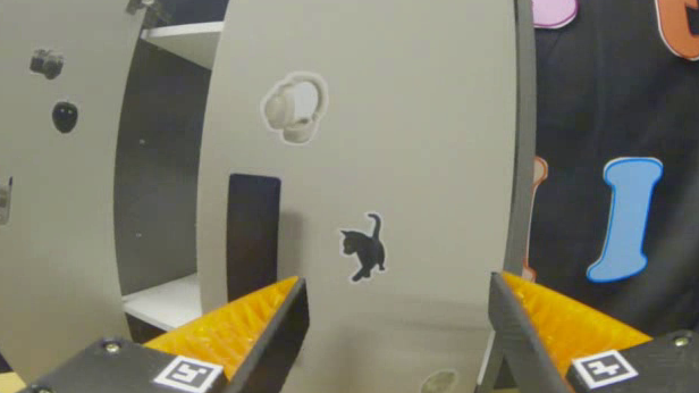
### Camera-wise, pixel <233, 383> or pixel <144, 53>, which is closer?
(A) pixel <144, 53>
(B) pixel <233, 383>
B

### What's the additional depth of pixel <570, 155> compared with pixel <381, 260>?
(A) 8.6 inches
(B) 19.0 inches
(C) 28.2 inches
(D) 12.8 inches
D

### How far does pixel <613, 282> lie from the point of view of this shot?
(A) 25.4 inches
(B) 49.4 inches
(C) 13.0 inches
A

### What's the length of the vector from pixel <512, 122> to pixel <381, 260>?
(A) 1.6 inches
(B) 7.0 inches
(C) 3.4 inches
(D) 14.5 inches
B

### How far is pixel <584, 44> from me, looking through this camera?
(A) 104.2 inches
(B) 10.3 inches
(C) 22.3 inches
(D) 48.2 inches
C

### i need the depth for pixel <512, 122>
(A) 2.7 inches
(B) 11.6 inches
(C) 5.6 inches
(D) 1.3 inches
B

